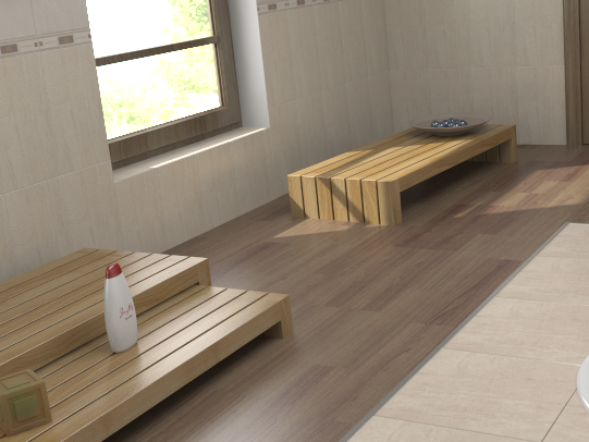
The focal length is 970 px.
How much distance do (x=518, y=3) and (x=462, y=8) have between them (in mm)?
378

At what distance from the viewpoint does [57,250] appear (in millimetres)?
4020

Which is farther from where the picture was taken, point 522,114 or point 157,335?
point 522,114

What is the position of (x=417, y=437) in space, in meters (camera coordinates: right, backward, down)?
(0.33, -2.59, 0.58)

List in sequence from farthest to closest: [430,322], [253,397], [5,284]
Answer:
[5,284], [430,322], [253,397]

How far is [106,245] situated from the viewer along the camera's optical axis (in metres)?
4.26

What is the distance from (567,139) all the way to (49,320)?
3856mm

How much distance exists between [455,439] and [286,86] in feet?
10.5

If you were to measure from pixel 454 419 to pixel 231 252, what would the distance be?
6.55 feet

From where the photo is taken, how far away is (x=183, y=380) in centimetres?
292

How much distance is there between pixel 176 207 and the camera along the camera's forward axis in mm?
4665

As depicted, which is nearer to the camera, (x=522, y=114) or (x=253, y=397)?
(x=253, y=397)

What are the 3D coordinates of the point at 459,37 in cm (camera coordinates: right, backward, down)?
(107, -618, -119)

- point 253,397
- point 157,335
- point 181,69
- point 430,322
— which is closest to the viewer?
point 253,397

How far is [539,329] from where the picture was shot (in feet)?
10.5

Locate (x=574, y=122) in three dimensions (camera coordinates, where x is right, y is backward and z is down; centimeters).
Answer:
(174, -593, -61)

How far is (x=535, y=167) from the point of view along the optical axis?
5.51 meters

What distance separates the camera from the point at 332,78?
231 inches

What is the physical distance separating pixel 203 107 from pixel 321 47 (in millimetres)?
999

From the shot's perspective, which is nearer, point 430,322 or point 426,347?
point 426,347

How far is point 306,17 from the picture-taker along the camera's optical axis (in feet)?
18.3

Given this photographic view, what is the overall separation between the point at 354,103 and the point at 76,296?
3.14 metres

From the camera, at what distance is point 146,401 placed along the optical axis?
278 cm
